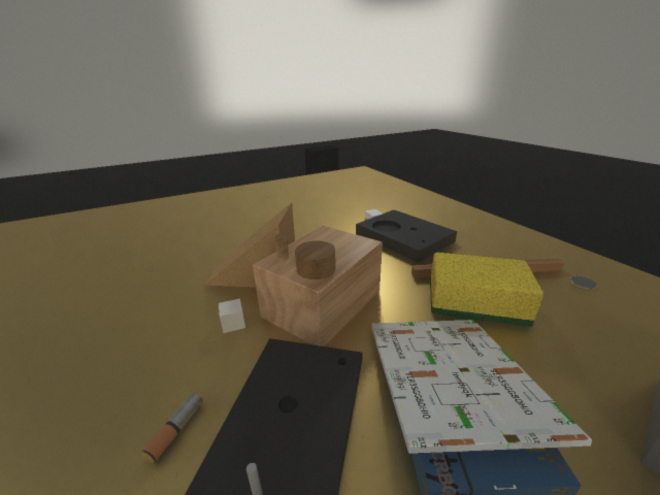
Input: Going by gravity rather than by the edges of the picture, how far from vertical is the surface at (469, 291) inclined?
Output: 2°
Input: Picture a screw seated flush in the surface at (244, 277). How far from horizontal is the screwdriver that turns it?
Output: 0°
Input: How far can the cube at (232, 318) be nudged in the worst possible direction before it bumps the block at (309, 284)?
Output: 16 millimetres
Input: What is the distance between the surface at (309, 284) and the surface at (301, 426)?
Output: 100 millimetres
